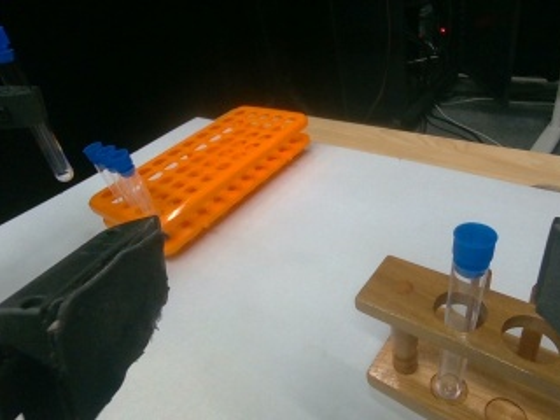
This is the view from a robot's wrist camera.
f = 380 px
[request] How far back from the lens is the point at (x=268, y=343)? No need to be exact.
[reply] around 28 centimetres
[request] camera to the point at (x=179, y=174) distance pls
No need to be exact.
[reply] around 42 centimetres
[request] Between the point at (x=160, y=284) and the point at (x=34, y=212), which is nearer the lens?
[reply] the point at (x=160, y=284)
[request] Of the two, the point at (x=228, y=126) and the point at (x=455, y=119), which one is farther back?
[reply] the point at (x=455, y=119)
